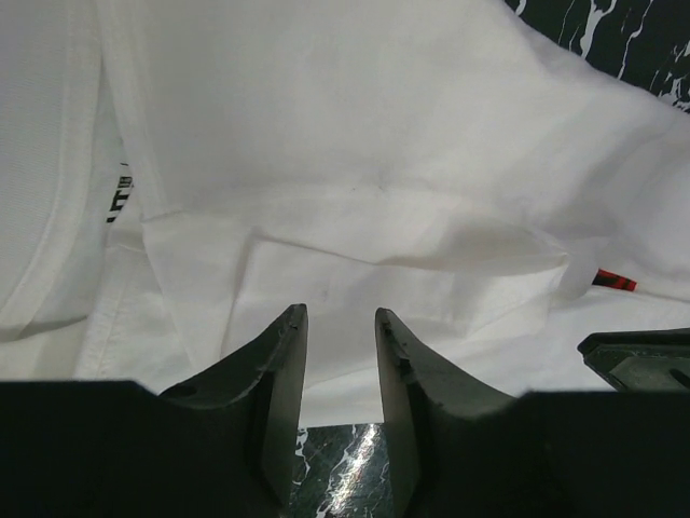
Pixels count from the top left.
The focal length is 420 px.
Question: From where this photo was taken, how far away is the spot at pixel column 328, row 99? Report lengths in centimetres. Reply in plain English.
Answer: I'd estimate 17.0 cm.

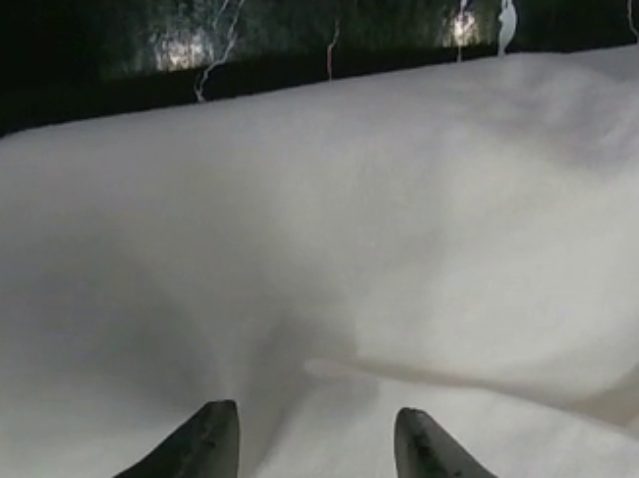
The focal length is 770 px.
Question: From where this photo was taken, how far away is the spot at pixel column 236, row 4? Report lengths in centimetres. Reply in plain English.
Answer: I'd estimate 13.9 cm.

